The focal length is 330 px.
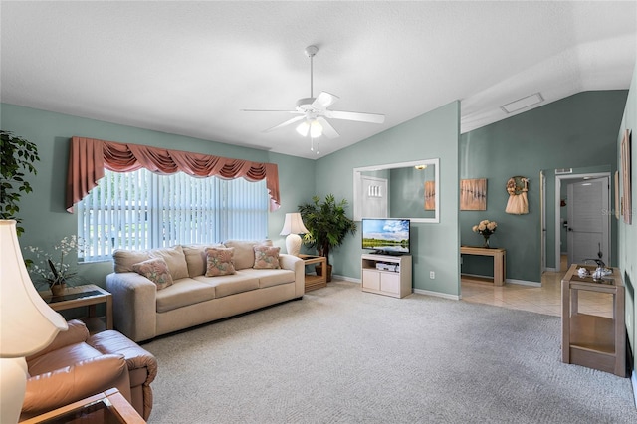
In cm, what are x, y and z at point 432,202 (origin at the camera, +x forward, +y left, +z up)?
(703, -240, 20)

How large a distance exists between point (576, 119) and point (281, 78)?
5027mm

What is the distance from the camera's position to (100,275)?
400 centimetres

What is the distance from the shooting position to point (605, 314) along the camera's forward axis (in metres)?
4.27

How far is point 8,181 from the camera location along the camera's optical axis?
3.46 m

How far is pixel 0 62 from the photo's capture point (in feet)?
8.98

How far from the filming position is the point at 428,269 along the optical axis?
17.3 feet

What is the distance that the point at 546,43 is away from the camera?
348cm

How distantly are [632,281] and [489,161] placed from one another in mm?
4139

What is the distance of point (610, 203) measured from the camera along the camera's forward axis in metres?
6.12

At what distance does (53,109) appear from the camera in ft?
11.9

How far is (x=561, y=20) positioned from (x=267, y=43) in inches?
107

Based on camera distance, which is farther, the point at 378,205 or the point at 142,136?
the point at 378,205

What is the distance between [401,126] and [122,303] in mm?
4612

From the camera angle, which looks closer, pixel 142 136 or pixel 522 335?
pixel 522 335

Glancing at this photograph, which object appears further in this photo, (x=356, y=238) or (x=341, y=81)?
(x=356, y=238)

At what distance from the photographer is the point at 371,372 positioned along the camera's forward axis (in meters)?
2.72

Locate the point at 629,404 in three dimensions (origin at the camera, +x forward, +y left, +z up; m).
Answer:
(2.26, -2.11, -1.30)

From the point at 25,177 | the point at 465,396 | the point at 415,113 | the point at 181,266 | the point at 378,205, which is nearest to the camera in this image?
the point at 465,396

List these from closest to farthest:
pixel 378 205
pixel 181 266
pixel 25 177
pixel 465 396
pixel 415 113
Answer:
pixel 465 396 < pixel 25 177 < pixel 181 266 < pixel 415 113 < pixel 378 205

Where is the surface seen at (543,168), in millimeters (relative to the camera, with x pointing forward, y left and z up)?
(5809, -3924, 754)

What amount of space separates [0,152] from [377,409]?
373 cm

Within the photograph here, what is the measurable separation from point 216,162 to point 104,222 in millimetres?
1679
